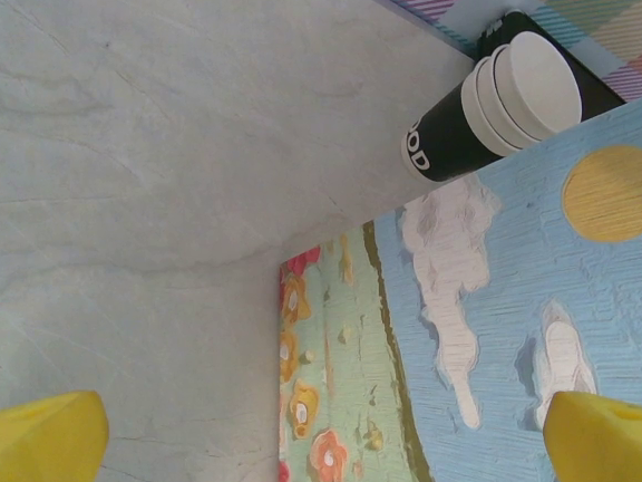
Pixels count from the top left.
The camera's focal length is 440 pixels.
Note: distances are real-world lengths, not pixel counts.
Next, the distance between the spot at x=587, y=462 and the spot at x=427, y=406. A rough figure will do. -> 13 cm
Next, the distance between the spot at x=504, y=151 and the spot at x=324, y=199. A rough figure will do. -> 16 cm
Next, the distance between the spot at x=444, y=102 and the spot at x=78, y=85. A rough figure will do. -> 29 cm
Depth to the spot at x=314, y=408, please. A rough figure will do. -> 28 cm
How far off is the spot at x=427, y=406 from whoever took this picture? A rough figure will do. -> 20 cm
